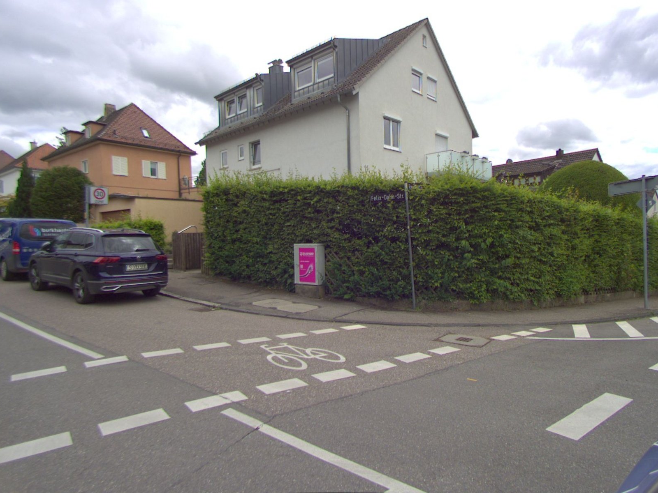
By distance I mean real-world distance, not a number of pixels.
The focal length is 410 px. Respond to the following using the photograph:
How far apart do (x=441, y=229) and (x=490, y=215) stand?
3.90 feet

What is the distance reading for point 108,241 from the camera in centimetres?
938

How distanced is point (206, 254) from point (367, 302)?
229 inches

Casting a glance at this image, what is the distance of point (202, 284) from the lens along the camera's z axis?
1191 centimetres

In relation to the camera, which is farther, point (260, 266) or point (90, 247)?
point (260, 266)

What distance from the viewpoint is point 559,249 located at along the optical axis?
406 inches

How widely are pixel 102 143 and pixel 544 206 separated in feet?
105

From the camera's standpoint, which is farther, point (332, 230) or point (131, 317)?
point (332, 230)

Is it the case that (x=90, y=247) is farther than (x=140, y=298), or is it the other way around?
(x=140, y=298)

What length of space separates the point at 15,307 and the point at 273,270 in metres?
5.63

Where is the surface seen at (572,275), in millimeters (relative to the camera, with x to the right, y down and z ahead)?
(6717, 772, 11118)

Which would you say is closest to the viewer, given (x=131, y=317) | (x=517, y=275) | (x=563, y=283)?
(x=131, y=317)

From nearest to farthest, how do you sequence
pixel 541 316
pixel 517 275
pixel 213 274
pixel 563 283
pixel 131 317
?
pixel 131 317 < pixel 541 316 < pixel 517 275 < pixel 563 283 < pixel 213 274

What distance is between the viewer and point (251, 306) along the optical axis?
904 centimetres

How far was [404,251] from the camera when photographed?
9375 mm

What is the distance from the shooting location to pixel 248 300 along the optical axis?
969 centimetres

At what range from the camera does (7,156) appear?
2448 inches

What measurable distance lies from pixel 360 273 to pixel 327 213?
1810 millimetres

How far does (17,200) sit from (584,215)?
32.4 meters

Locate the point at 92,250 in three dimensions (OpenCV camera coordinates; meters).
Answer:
(-5.25, 0.09, 9.19)

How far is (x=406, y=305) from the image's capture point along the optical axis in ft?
31.0

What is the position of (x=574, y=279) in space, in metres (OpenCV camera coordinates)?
(6.86, 0.89, 11.24)

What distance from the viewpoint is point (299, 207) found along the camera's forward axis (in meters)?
10.3
